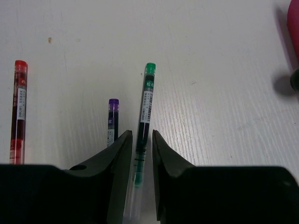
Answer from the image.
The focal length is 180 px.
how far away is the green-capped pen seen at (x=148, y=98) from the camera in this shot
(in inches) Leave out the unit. 7
